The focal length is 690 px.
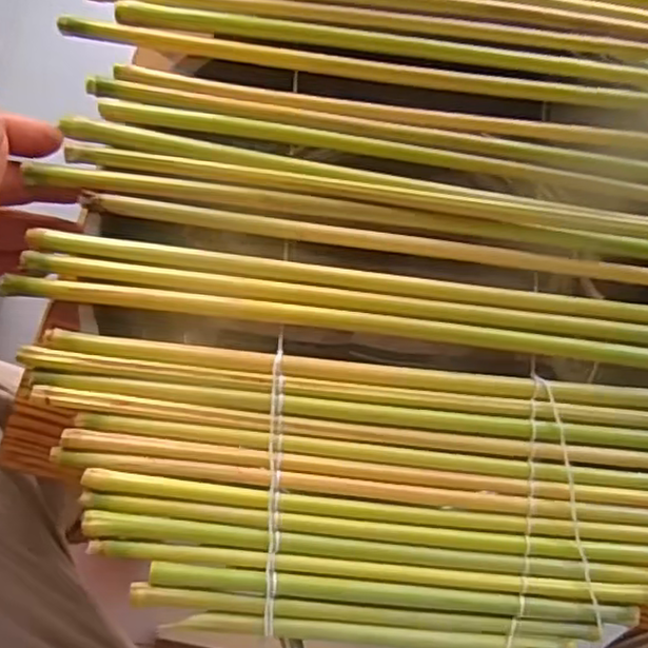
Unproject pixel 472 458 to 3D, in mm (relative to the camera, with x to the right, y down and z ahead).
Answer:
(61, 56, 277)

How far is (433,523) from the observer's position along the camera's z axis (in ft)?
0.889

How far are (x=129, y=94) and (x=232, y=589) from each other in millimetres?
204

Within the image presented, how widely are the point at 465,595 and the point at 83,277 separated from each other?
0.199 meters

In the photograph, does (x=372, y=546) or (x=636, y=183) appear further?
(x=636, y=183)

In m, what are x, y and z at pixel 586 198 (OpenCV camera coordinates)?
(0.126, -0.058, 0.338)

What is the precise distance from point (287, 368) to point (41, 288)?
0.101m

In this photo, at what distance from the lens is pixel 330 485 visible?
27.0 centimetres

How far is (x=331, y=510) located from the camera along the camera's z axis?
26.7 centimetres

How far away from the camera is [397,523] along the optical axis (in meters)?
0.270

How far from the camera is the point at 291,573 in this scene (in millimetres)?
256

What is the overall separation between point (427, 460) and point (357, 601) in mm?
62

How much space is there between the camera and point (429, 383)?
0.283m

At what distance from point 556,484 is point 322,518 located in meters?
0.094

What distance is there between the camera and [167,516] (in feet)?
0.837

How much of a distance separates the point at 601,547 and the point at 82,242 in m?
0.247

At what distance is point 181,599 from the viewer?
9.83 inches

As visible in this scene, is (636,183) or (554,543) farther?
(636,183)

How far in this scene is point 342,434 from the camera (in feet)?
0.901

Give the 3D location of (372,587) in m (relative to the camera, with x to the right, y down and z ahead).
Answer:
(0.019, 0.105, 0.262)
